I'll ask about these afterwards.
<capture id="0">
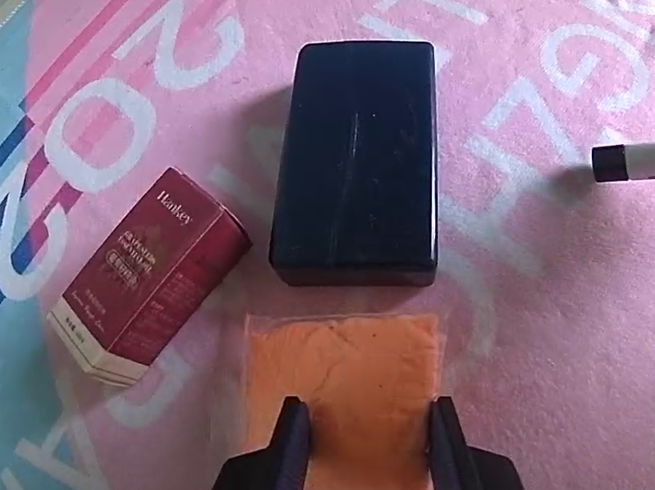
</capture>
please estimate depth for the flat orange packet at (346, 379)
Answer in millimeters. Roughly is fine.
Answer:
122 mm.
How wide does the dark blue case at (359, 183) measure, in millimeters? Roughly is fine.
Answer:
50 mm.
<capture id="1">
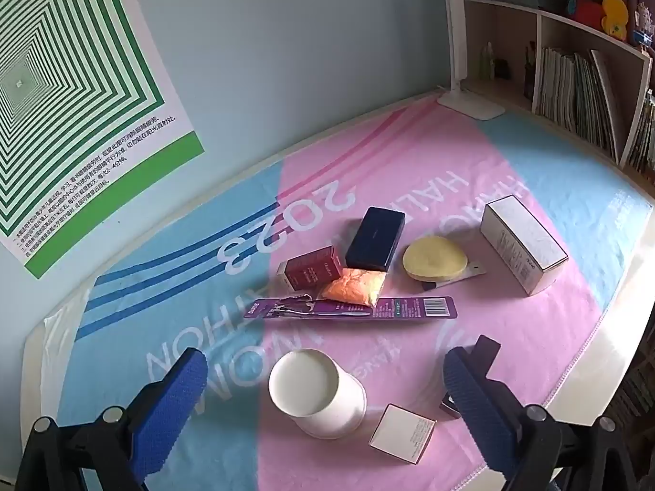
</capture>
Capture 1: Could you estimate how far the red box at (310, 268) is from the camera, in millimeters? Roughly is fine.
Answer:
319 mm.
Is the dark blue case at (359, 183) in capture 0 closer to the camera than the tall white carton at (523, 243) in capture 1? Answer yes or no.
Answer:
Yes.
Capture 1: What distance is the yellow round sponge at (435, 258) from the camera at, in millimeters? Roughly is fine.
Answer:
318 mm.
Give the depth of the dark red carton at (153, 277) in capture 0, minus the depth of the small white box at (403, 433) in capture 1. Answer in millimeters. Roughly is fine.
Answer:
-56 mm.
